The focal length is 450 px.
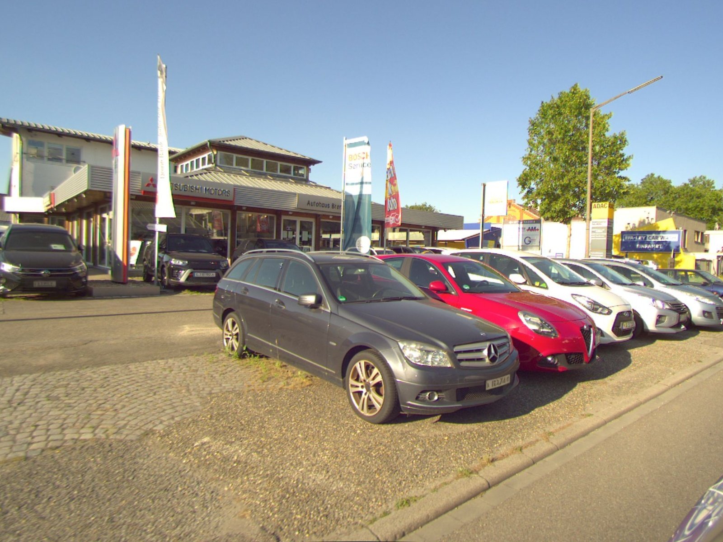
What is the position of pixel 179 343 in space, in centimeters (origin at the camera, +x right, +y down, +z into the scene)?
(-269, 102, 663)

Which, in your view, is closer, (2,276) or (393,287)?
(393,287)

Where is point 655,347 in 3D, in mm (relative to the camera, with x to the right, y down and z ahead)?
(5065, 1260, 7727)

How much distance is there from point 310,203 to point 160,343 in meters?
13.3

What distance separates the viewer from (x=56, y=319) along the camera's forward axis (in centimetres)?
783

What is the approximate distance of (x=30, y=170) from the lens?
90.6ft

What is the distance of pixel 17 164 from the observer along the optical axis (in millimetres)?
27234

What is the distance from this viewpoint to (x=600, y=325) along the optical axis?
19.3 ft

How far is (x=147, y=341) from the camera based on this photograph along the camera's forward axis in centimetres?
660

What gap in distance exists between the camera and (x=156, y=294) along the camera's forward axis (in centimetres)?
1181

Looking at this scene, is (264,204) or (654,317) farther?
(264,204)

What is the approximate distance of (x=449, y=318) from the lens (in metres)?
4.24

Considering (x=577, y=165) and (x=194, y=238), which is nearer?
(x=194, y=238)

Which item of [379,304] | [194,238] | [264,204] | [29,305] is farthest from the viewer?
[264,204]

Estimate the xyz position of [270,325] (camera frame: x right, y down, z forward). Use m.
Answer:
(-1.08, 0.62, 5.34)

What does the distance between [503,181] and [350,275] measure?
1987 centimetres

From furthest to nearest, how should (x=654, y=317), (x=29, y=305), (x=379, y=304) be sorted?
(x=29, y=305), (x=654, y=317), (x=379, y=304)

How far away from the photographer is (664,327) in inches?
333

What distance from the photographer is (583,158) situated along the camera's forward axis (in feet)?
112

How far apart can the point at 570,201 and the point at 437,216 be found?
17055 millimetres

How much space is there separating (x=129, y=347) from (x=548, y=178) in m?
34.9

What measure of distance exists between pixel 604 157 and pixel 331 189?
2112 centimetres

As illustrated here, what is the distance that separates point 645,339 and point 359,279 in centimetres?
643
